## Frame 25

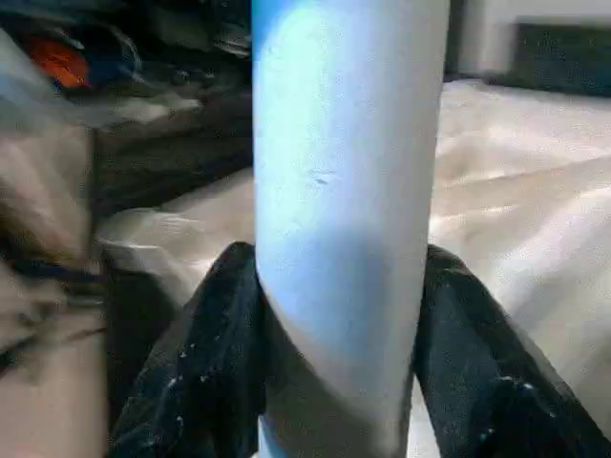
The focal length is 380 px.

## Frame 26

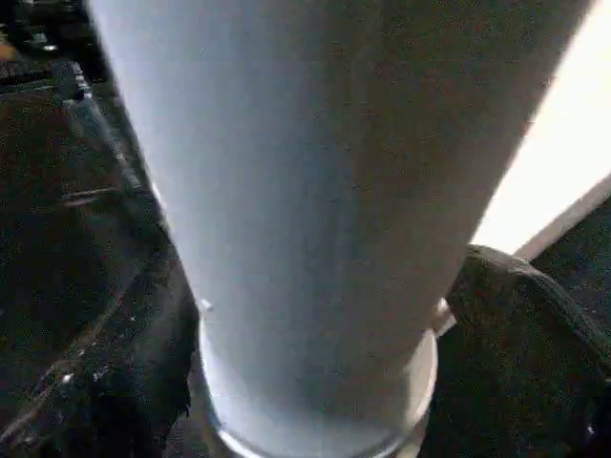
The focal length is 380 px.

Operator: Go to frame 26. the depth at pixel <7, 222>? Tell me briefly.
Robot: Estimated at 0.173 meters.
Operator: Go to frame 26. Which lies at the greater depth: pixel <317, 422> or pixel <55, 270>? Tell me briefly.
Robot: The more distant is pixel <55, 270>.
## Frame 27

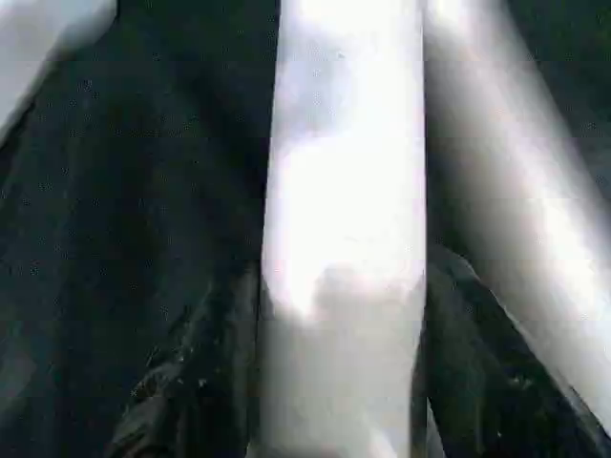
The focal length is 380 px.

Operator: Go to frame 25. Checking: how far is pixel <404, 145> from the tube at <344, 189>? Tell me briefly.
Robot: I get 0.014 meters.
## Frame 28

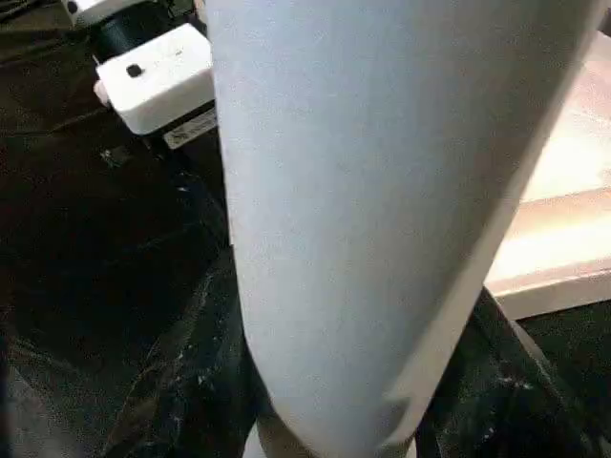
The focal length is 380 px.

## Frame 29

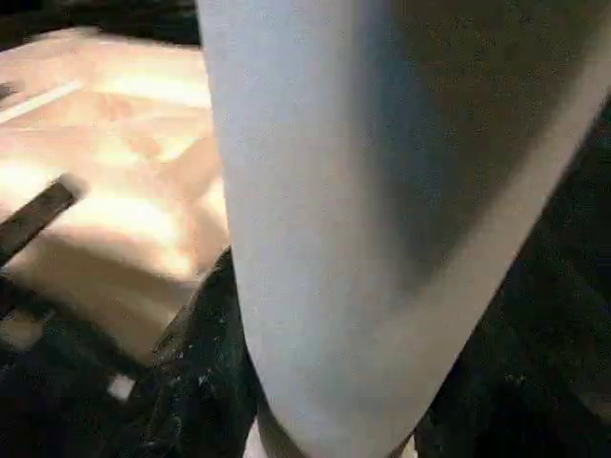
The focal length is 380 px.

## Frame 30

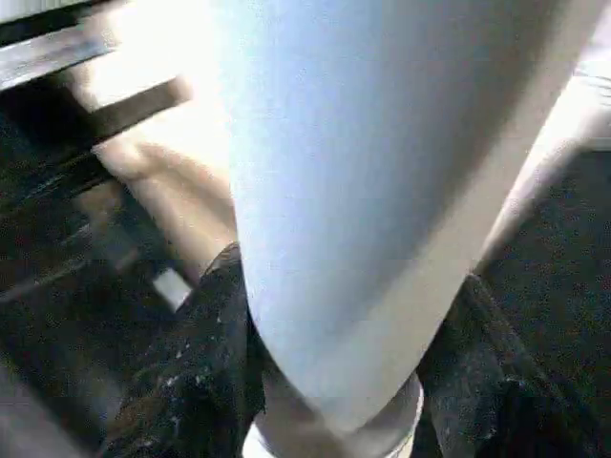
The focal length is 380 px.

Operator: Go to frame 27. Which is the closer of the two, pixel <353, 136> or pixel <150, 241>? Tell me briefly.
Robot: The nearer one is pixel <353, 136>.
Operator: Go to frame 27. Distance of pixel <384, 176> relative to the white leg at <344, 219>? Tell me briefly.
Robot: About 0.015 meters.
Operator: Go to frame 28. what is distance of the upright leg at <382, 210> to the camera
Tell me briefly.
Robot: Roughly 0.047 meters.
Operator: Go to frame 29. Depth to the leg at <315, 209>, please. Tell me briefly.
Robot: 0.049 meters.
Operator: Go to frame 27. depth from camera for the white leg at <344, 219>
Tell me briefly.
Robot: 0.085 meters, roughly.
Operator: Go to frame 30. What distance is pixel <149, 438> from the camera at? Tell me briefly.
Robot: It's about 0.051 meters away.
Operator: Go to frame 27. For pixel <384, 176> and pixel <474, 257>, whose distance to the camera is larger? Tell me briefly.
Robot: It would be pixel <474, 257>.
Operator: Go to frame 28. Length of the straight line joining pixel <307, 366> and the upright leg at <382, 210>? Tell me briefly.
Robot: It's about 0.032 meters.
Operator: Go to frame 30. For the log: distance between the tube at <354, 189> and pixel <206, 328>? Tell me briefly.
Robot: It's about 0.039 meters.
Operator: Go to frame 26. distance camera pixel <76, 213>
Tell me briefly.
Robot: Roughly 0.177 meters from the viewpoint.
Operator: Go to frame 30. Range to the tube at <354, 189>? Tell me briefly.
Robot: About 0.045 meters.
